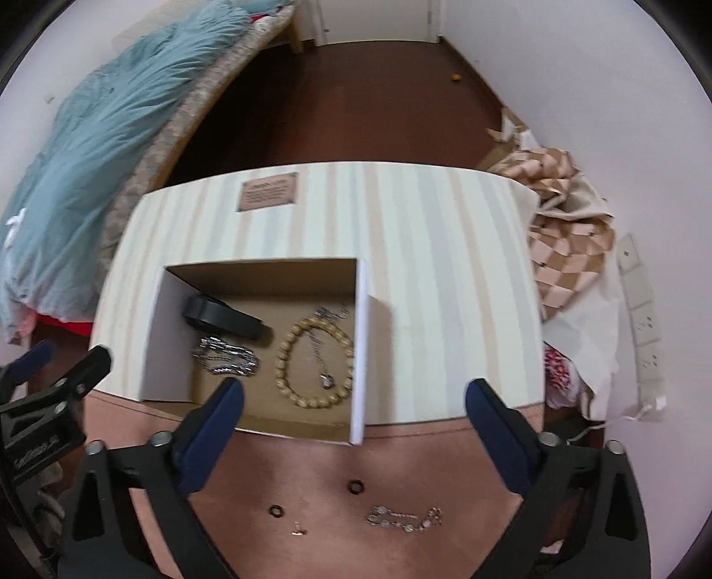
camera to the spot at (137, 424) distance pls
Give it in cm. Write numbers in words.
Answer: Twenty-two centimetres
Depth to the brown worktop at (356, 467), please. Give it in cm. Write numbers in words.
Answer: Twenty centimetres
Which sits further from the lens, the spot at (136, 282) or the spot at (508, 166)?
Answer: The spot at (508, 166)
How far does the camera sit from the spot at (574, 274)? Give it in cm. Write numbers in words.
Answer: Forty-six centimetres
